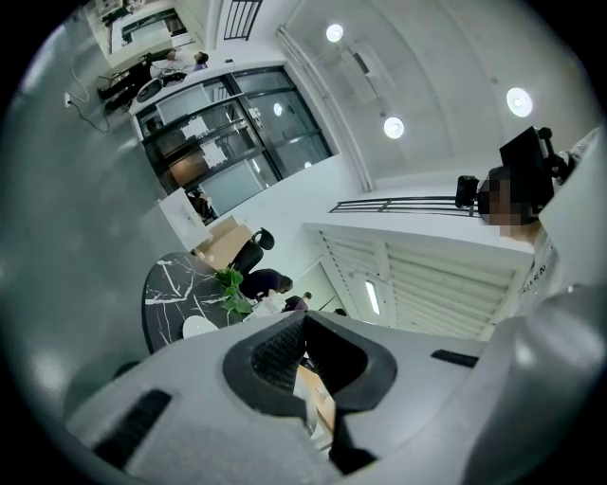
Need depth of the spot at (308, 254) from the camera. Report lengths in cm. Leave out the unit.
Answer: 380.8
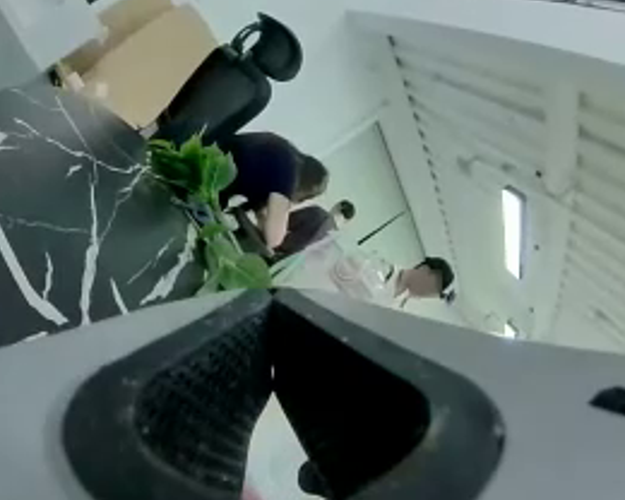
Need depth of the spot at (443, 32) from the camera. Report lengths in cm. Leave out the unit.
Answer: 204.9
